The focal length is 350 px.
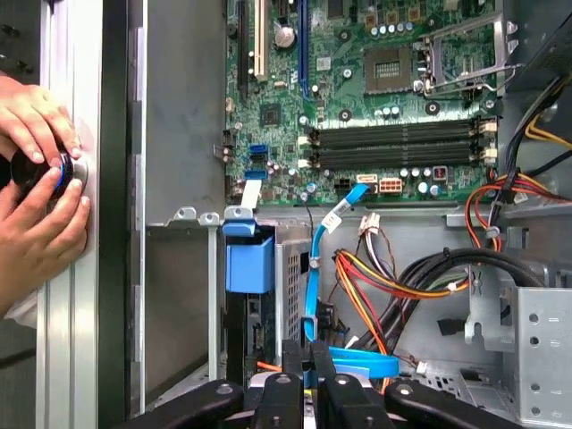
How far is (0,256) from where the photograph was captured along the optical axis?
0.377 m

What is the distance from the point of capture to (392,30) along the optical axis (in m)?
0.306

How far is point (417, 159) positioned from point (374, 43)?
0.113 metres

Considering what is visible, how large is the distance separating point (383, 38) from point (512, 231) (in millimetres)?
195

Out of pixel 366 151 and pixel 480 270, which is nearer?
pixel 480 270

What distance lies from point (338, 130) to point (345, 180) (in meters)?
0.047

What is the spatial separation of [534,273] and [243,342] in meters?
0.174

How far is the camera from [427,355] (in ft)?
1.023

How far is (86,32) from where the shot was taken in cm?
43.1

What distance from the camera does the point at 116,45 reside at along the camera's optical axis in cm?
20.4

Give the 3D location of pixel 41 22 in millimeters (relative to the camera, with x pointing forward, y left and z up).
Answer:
(458, 320, 257)

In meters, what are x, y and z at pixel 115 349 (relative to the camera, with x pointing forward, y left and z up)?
(0.200, 0.097, -0.074)

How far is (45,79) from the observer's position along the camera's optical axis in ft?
1.461

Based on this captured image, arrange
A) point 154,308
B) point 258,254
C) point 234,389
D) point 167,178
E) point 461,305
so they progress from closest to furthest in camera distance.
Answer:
point 234,389 < point 258,254 < point 154,308 < point 167,178 < point 461,305

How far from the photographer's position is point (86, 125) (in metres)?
0.428

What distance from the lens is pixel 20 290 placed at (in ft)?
1.345

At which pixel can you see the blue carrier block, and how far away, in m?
[248, 266], 0.195 m

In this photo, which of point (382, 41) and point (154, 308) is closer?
point (154, 308)
